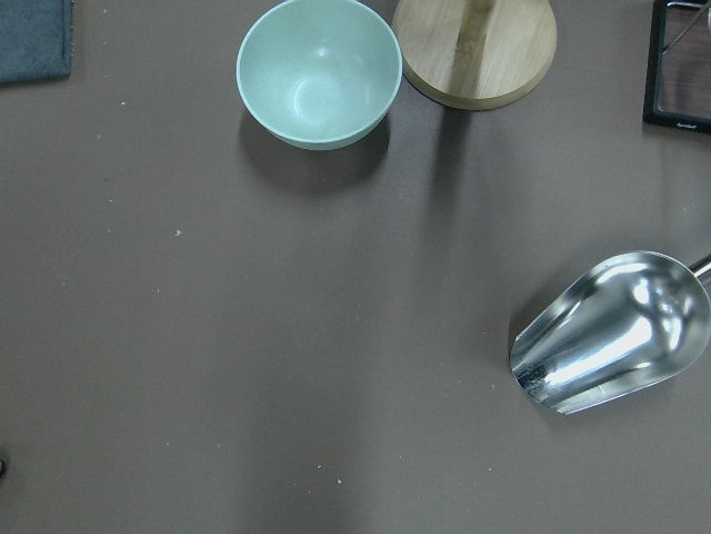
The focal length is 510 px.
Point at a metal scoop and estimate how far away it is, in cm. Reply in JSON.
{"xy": [611, 332], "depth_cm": 39.7}
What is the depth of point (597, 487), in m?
0.40
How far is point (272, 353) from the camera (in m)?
0.43
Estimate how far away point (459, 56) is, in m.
0.46
